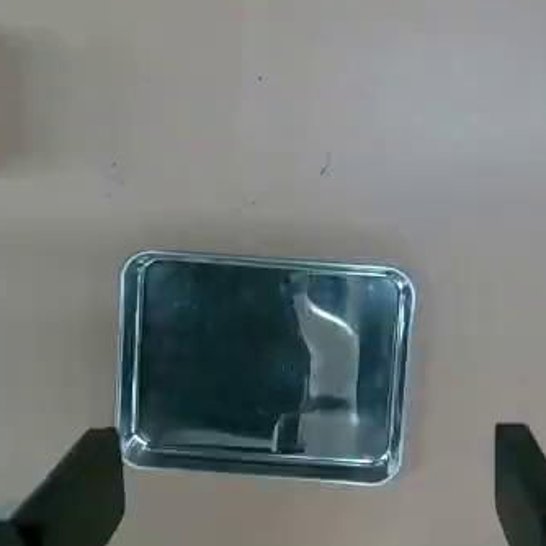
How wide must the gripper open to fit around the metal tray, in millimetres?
263 mm
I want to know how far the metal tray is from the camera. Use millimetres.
580 mm
